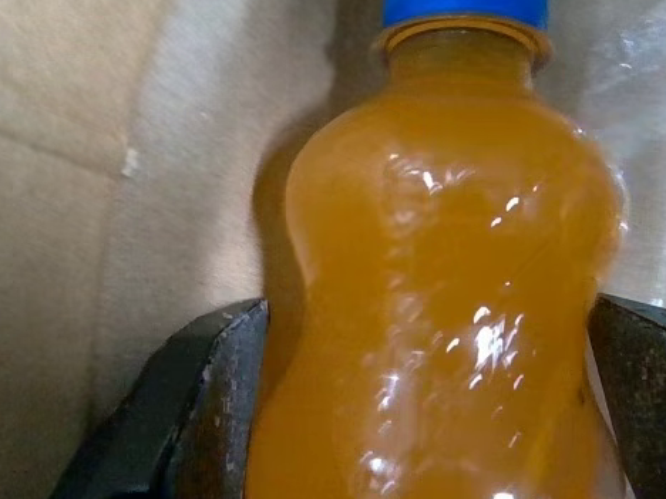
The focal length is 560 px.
Input: So how far away from us is point column 349, row 6 in this picture?
Output: 12 cm.
Input: the depth at point column 365, row 152?
Output: 9 cm.
Input: hey which is further back, point column 407, row 368 or point column 217, row 120
Output: Point column 217, row 120.
Input: How far is point column 17, row 66 from me, looking through this camera?
Output: 8 cm.
Input: Distance from point column 17, row 66 to point column 103, row 186?
Output: 2 cm.
Input: dist point column 540, row 39 to point column 217, row 120?
Output: 6 cm.
Input: Based on this photo, what's the distance between point column 407, row 368 and point column 349, row 6?
Output: 8 cm.
